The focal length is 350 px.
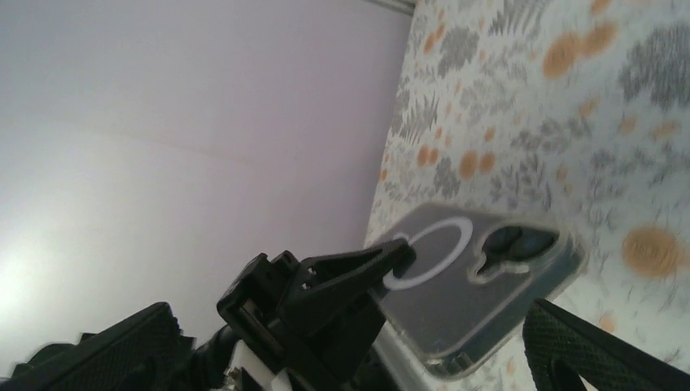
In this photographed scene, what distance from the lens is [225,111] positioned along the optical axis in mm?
782

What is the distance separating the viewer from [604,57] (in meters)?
0.317

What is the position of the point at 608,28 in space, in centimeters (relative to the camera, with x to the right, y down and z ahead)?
(24.2, -15.8, 32.0)

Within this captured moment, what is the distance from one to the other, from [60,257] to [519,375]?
882 mm

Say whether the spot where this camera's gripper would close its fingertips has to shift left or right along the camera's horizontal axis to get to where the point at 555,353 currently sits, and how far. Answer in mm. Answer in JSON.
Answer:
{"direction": "right", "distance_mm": 46}

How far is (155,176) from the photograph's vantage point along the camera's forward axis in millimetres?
766

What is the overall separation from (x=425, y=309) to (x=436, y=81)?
1.861ft

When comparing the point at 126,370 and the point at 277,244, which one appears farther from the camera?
the point at 277,244

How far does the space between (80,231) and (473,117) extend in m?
0.815

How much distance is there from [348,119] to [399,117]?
0.139 m

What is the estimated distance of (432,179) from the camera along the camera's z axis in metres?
0.586

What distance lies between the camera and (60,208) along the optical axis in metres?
0.727

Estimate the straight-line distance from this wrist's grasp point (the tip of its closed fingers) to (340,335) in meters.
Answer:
0.110

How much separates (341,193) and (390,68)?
1.085 feet

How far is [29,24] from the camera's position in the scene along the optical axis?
66.6cm

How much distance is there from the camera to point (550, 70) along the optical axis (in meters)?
0.378

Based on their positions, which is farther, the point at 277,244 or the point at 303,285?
the point at 277,244

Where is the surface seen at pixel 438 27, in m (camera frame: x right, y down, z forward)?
(0.176, -0.328, 0.667)

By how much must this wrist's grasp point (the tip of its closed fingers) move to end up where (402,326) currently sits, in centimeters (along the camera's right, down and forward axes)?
(2.1, 1.9, 5.0)

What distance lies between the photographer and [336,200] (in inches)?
34.52

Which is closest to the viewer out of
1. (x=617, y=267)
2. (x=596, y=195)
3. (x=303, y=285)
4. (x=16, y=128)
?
(x=303, y=285)

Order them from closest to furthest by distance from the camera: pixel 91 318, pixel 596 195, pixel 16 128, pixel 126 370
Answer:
pixel 126 370 → pixel 596 195 → pixel 16 128 → pixel 91 318

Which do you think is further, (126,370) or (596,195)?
(596,195)

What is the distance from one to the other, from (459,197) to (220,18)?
635mm

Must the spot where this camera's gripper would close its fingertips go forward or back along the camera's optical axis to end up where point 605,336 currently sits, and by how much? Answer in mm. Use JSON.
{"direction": "back", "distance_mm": 25}

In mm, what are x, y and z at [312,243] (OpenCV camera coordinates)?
(-87, 112, 879)

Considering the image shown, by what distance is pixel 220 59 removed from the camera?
764mm
